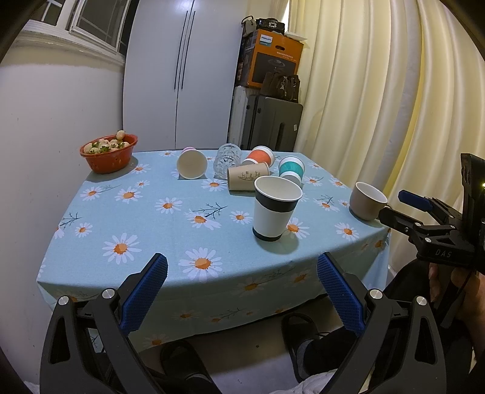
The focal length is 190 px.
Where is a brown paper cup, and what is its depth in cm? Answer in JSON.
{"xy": [246, 179], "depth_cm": 40.3}
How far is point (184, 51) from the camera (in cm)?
115.0
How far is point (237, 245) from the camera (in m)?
0.293
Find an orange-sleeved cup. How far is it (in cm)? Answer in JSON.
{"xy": [261, 157], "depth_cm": 49.0}
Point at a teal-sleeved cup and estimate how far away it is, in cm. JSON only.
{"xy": [290, 170], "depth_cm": 44.4}
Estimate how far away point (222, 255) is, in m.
0.271
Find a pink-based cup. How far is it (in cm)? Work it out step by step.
Pixel: (191, 163)
Opposite edges: (185, 178), (199, 150)
Size in pixels = √((199 − 185)² + (178 − 150)²) = 31 px
Physical size ≈ 7.7 cm
Depth = focal length × physical size / size in pixels = 190 × 7.7 / 31 = 47.2 cm
